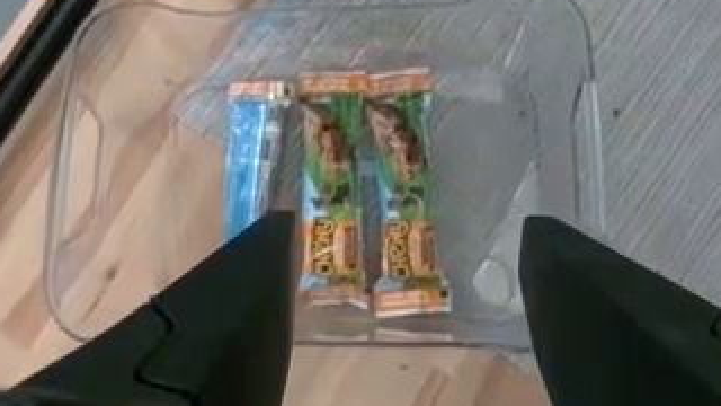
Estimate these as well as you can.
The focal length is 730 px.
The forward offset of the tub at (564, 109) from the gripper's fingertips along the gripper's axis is 32.6 centimetres.
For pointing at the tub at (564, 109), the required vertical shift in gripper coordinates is down.
